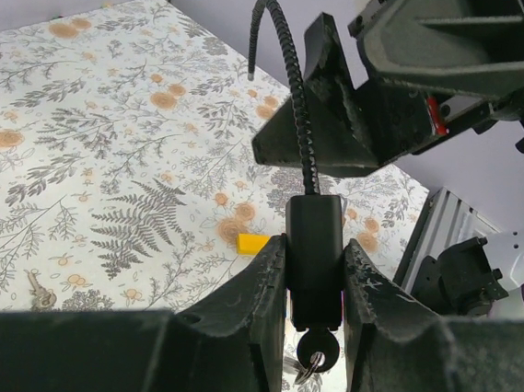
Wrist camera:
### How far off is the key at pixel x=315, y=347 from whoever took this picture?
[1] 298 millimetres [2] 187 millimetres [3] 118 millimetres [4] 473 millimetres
3

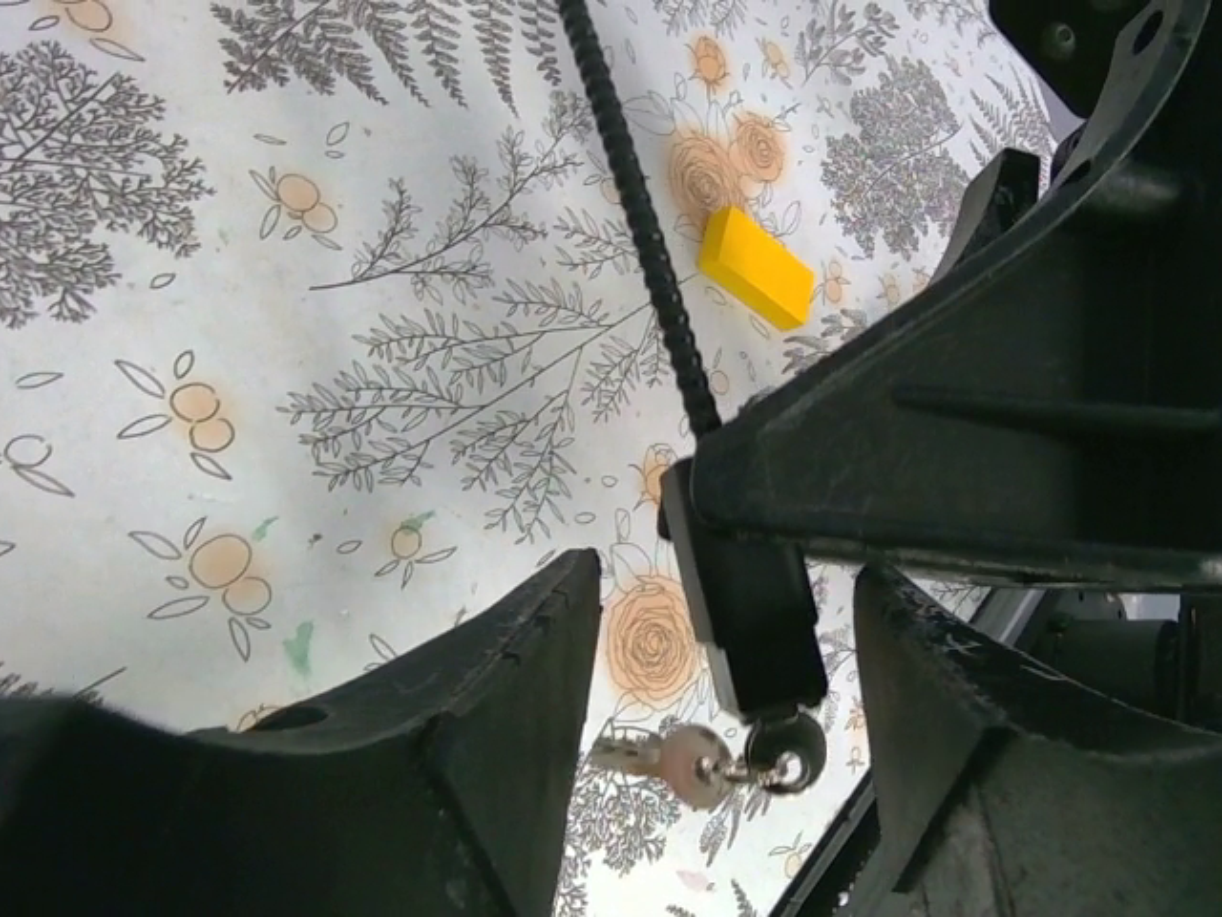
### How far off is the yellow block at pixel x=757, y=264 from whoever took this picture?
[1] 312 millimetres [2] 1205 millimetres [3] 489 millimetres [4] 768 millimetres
1

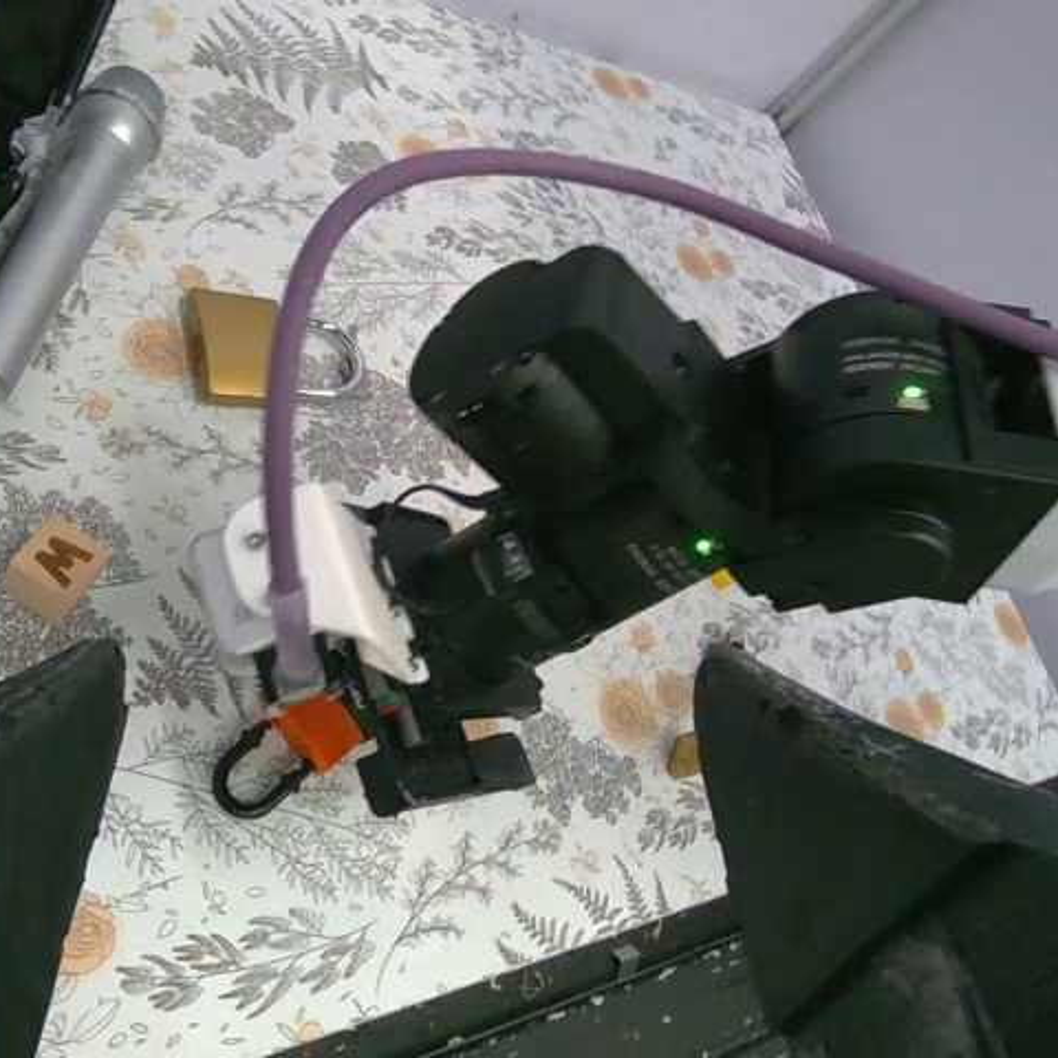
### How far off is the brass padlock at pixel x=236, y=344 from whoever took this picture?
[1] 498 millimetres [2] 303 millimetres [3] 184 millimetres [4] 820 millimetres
1

